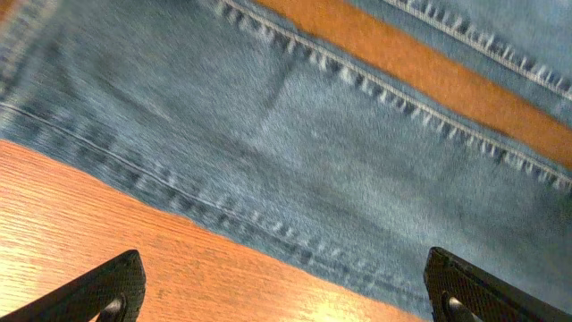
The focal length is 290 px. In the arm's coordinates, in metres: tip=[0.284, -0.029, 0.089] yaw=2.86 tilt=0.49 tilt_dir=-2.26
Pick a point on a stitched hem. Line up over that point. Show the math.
Stitched hem: pixel (485, 41)
Spot straight below the gripper: (254, 211)
Error right in the image ≈ 0.179 m
Error up in the image ≈ 0.129 m
Image right, in the arm's axes = (cos(yaw), sin(yaw)) = (cos(2.86), sin(2.86)) = (-0.961, 0.278)
Image up, in the arm's axes = (-sin(yaw), cos(yaw)) = (-0.278, -0.961)
Move = error right · image right + error up · image up = 0.179 · (-0.961, 0.278) + 0.129 · (-0.278, -0.961) = (-0.208, -0.074) m
Goal = tip + move = (0.284, -0.029) + (-0.208, -0.074) = (0.076, -0.103) m
Distance to move = √((-0.208)² + (-0.074)²) = 0.221 m
Lined up before moving (within 0.02 m)? 0.221 ≥ 0.02, so no
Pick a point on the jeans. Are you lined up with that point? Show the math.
Jeans: pixel (211, 110)
Spot straight below the gripper: (254, 211)
Error right in the image ≈ -0.028 m
Error up in the image ≈ 0.066 m
Image right, in the arm's axes = (cos(yaw), sin(yaw)) = (cos(2.86), sin(2.86)) = (-0.961, 0.278)
Image up, in the arm's axes = (-sin(yaw), cos(yaw)) = (-0.278, -0.961)
Move = error right · image right + error up · image up = -0.028 · (-0.961, 0.278) + 0.066 · (-0.278, -0.961) = (0.009, -0.071) m
Goal = tip + move = (0.284, -0.029) + (0.009, -0.071) = (0.293, -0.100) m
Distance to move = √(0.009² + (-0.071)²) = 0.072 m
Lined up (within 0.02 m)? 0.072 ≥ 0.02, so no
